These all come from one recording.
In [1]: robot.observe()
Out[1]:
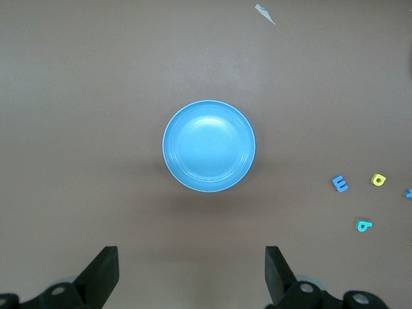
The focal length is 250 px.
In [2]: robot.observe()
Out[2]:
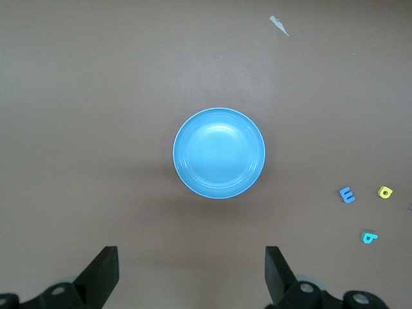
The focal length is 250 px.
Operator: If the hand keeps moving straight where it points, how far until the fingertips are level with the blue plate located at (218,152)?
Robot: 0.393 m
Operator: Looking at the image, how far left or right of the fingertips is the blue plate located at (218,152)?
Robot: right 0.034 m
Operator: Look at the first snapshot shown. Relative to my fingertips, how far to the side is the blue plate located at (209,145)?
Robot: right 0.013 m
